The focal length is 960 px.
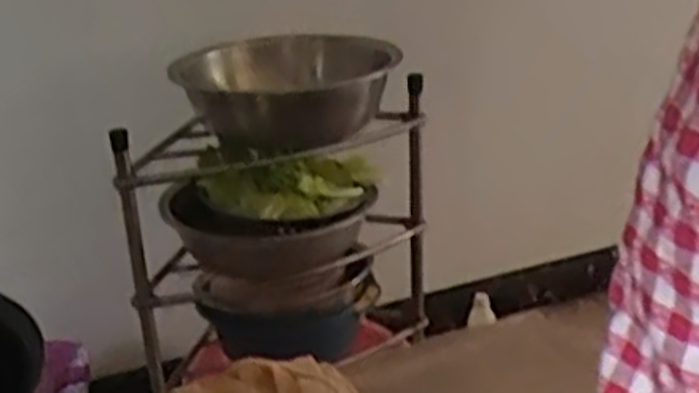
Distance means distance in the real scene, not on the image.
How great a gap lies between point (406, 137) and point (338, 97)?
0.673 ft

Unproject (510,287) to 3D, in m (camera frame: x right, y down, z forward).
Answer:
(0.338, 0.191, 2.031)

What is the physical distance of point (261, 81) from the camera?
1457mm

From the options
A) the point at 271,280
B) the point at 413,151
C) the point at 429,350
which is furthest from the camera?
the point at 429,350

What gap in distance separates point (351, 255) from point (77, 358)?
19.80 inches

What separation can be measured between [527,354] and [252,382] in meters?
1.483

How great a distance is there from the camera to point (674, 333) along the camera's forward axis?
0.256m

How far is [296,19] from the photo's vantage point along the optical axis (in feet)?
4.962

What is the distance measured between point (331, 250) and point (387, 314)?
0.238 meters

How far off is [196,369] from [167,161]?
14.51 inches

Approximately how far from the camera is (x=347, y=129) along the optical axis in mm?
1395

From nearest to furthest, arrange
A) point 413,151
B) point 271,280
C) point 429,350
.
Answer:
1. point 271,280
2. point 413,151
3. point 429,350

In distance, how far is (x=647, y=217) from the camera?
26.1 centimetres

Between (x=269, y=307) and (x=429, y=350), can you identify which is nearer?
(x=269, y=307)

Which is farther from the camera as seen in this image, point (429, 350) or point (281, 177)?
point (429, 350)

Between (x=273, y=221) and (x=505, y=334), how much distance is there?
0.772 m

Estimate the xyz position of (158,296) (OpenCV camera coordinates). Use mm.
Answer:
(-292, 153, 1456)

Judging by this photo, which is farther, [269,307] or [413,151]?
[413,151]

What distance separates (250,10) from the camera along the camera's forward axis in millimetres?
1426

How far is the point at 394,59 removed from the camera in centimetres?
142.9

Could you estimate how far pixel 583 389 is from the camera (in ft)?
6.697

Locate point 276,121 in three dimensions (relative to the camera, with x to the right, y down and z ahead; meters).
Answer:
(-0.103, -0.105, 1.340)

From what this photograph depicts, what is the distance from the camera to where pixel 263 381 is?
0.619 meters
